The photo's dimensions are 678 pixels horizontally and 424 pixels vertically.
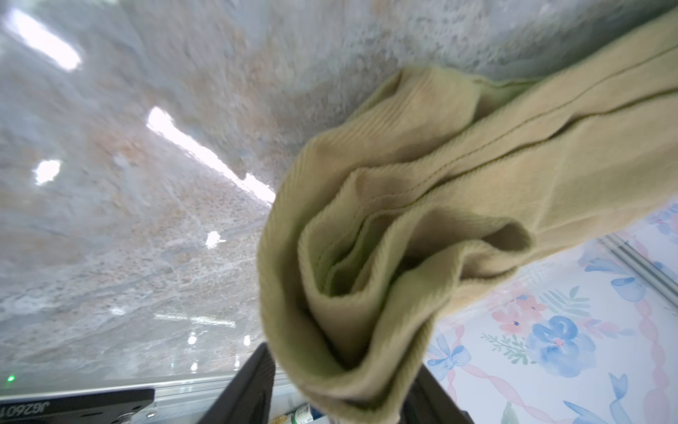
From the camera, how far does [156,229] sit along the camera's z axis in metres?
0.098

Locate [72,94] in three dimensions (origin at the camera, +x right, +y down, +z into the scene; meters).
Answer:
(-0.066, -0.029, 0.060)

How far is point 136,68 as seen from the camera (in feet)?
0.197

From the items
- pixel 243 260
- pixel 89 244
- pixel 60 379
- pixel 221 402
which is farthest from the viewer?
pixel 60 379

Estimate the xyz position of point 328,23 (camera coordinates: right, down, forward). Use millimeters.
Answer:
(-1, -51, 67)

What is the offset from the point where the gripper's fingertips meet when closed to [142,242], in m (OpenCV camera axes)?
(-0.081, -0.040, 0.005)

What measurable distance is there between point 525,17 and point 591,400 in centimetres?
90.7

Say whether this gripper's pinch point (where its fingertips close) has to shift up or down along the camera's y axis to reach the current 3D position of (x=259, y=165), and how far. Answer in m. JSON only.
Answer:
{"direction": "up", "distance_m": 0.069}

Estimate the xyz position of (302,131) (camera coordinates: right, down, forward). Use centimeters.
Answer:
(-1.2, -3.0, 8.8)

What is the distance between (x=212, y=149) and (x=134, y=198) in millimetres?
34

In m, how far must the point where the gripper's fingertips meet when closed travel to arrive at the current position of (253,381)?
0.034

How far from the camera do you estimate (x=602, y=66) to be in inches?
3.55

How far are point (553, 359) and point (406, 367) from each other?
87.8 cm

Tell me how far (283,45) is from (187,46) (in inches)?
0.96

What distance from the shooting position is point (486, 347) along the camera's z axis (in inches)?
28.41

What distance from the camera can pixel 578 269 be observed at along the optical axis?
682mm

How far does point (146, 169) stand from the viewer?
79 millimetres

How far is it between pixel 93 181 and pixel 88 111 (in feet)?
0.077

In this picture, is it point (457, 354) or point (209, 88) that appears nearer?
point (209, 88)

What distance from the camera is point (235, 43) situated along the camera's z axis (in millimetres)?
63

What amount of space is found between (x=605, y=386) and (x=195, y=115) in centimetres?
97.6

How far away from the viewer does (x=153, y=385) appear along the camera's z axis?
0.734ft

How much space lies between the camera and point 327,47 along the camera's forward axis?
71mm

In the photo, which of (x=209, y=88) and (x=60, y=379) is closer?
(x=209, y=88)

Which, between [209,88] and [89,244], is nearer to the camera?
[209,88]

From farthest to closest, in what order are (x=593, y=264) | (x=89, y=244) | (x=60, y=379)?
1. (x=593, y=264)
2. (x=60, y=379)
3. (x=89, y=244)

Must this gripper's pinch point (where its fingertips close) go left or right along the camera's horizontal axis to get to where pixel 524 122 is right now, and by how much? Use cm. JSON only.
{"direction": "right", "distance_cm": 7.3}
